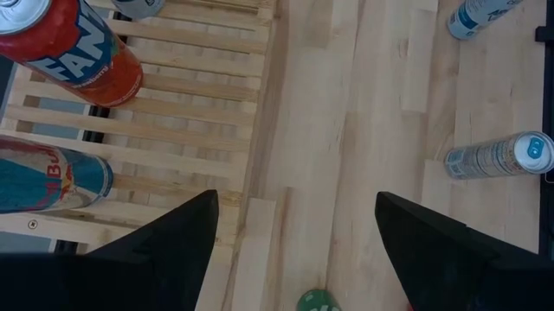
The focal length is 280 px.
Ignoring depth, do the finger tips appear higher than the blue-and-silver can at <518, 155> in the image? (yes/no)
No.
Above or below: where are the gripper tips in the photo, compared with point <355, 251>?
Above.
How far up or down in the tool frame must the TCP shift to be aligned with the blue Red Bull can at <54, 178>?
Down by 2.5 centimeters.
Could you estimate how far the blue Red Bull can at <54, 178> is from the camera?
19.7 centimeters.
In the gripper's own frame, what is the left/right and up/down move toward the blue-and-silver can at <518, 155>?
Right by 27.2 centimeters / down by 5.3 centimeters.
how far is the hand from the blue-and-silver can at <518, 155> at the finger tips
35.0 centimeters.
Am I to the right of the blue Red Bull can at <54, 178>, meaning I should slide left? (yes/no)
Yes.
